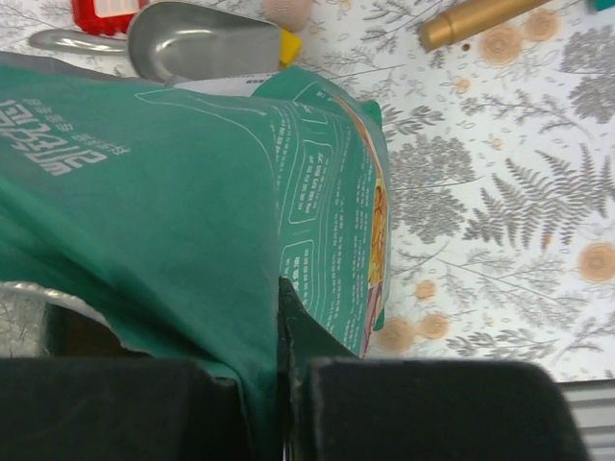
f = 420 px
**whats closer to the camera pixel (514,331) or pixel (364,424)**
Pixel (364,424)

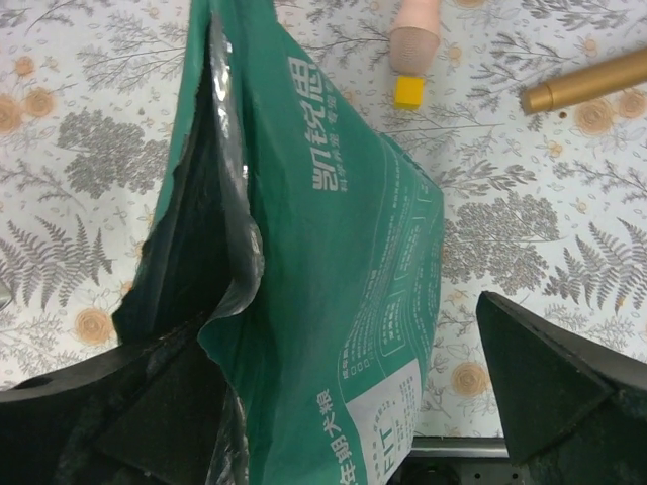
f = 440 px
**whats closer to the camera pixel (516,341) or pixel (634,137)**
Pixel (516,341)

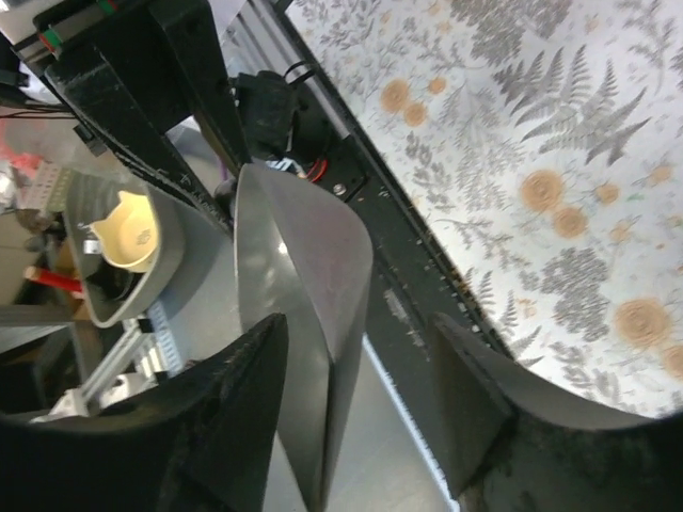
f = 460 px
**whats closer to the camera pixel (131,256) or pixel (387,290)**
Pixel (387,290)

